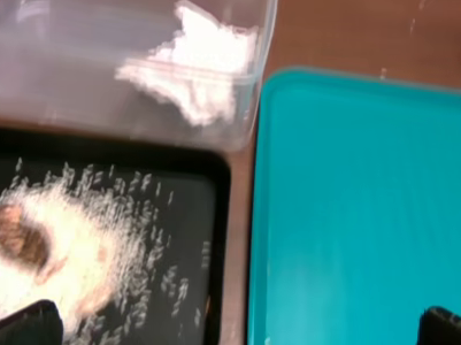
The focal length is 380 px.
The sideways correction needed to align the end effector with the teal tray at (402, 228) is 15.8 centimetres right.
Measured along the approach axis, the fingertips are short of the teal tray by 24.1 centimetres.
